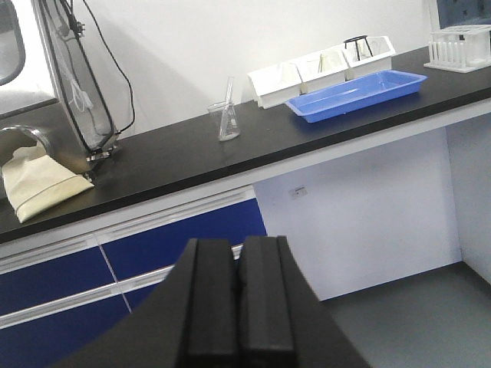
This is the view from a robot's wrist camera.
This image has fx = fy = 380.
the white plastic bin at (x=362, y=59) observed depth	1333mm.
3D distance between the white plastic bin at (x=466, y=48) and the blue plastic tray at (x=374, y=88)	248mm.
